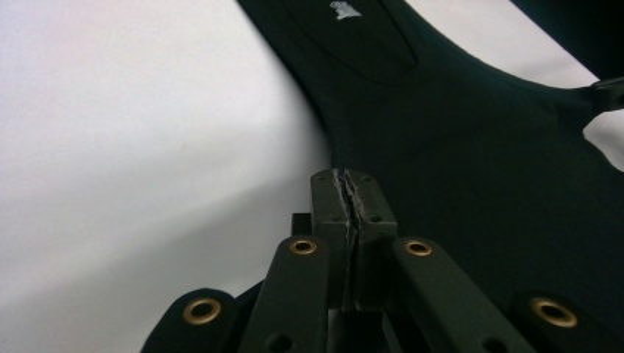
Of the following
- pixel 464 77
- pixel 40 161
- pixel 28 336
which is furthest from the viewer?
pixel 464 77

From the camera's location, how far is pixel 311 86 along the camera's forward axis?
0.217m

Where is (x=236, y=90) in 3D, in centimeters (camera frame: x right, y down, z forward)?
(-4.7, -5.3, 19.6)

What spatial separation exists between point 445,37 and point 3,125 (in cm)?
35.6

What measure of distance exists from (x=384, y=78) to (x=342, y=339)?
7.94 inches

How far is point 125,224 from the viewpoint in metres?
0.133

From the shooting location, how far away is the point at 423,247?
74mm

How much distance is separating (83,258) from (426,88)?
0.840 feet

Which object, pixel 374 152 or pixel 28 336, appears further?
pixel 374 152

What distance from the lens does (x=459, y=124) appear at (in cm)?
25.3

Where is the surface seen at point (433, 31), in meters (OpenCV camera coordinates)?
(0.125, -0.150, 0.328)

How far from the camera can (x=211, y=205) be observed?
15.0 cm

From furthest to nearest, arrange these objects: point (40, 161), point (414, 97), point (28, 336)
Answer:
point (414, 97)
point (40, 161)
point (28, 336)

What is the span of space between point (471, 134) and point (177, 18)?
9.05 inches

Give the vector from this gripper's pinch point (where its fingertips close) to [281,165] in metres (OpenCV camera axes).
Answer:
(-0.026, -0.014, 0.064)

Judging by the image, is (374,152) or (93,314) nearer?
(93,314)

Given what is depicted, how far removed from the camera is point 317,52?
9.63 inches

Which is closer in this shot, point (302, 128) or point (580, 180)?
point (302, 128)

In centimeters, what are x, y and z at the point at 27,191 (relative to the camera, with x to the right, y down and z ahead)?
(-11.3, 0.6, 12.6)

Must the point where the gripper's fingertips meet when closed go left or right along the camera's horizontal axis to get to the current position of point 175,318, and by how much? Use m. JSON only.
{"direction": "left", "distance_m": 0.033}

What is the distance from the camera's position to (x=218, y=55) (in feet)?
0.678

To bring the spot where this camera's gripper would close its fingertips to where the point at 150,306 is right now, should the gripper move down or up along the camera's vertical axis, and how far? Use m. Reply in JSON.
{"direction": "down", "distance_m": 0.042}

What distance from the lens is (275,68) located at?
0.219 meters

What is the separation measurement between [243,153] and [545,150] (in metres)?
0.266

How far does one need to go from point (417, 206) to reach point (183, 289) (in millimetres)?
132

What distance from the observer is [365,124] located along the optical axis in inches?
8.48

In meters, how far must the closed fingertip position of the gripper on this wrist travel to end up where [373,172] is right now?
0.083
